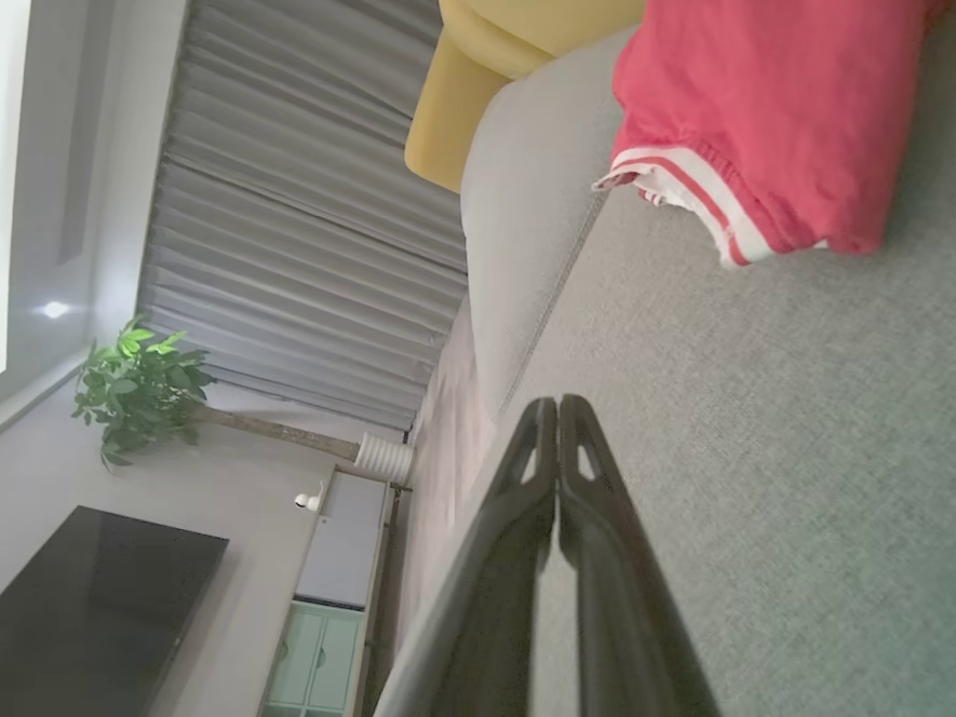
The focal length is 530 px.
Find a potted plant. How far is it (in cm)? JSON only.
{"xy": [142, 380], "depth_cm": 292.9}
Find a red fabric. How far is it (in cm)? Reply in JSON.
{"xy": [765, 70], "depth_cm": 16.5}
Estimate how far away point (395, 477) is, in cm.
342.5
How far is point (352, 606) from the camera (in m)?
2.395
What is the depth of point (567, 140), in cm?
66.7
